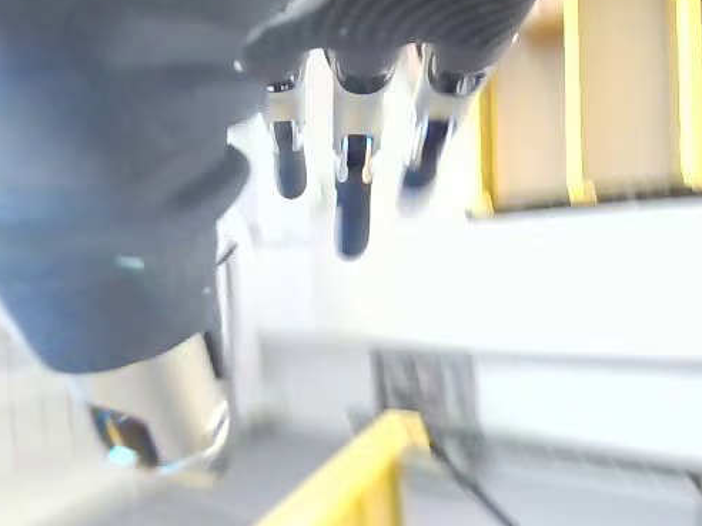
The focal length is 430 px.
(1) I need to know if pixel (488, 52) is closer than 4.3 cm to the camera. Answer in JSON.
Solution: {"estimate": false}
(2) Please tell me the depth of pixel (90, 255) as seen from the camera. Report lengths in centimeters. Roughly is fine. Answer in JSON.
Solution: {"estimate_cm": 6}
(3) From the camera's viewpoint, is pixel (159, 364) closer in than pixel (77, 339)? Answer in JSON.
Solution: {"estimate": false}
